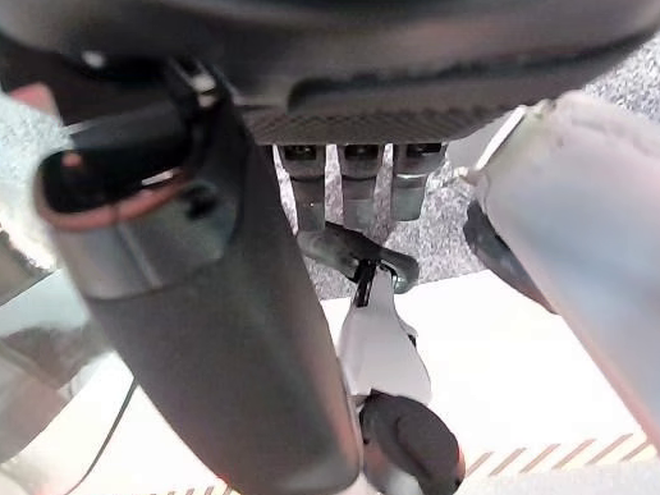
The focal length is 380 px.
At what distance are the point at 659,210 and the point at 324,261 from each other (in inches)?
21.75

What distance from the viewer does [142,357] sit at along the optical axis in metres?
0.073

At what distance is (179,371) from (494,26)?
7.9 cm

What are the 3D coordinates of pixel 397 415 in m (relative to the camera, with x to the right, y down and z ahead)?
(0.055, 0.138, 0.317)

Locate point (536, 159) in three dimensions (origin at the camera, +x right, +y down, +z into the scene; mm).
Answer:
(101, -43, 190)

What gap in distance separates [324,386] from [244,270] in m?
0.039

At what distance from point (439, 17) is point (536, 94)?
0.024 m

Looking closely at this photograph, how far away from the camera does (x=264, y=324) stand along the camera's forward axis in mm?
78

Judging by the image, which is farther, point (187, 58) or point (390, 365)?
point (390, 365)

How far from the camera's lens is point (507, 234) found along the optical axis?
19.7 centimetres

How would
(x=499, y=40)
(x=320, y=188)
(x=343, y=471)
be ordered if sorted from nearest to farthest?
1. (x=499, y=40)
2. (x=343, y=471)
3. (x=320, y=188)

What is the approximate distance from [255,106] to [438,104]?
0.105ft

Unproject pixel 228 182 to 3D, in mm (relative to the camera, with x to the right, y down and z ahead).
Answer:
(-17, -11, 65)

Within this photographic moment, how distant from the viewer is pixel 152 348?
7.2cm

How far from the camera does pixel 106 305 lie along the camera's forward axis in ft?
0.216

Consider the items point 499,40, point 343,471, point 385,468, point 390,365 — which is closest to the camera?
point 499,40

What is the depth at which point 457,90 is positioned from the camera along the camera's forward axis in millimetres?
64

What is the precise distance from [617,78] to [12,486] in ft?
2.754

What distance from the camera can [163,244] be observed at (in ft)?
0.204

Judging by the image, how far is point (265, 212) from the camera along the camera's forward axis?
0.074 meters

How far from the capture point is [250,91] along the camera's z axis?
0.206ft

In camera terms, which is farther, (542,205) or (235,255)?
(542,205)

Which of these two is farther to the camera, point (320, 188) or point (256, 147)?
point (320, 188)
